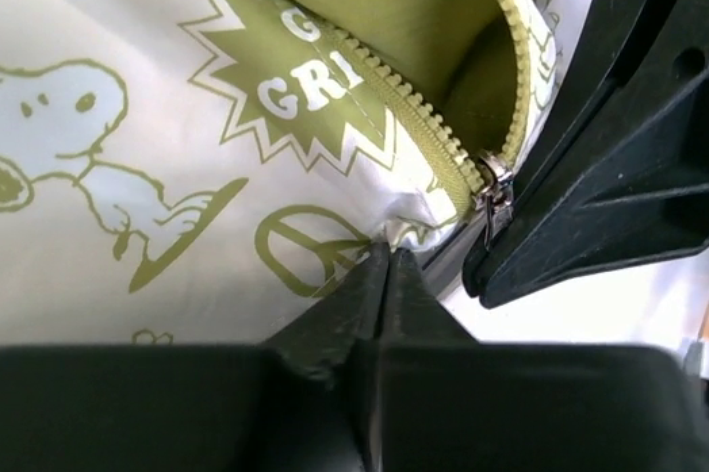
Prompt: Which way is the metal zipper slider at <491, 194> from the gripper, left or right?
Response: Confirmed: right.

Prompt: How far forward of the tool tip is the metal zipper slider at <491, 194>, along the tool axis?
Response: Approx. 1.0 cm.

